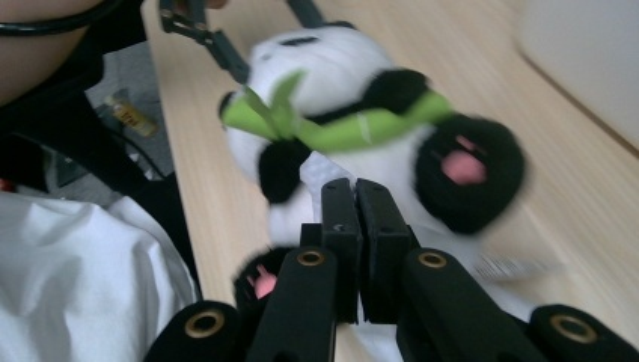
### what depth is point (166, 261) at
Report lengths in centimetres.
36.3

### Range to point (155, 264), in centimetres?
35.3

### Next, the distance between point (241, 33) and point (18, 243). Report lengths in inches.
12.9

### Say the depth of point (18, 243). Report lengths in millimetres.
337

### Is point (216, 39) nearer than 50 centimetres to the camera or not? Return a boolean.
true

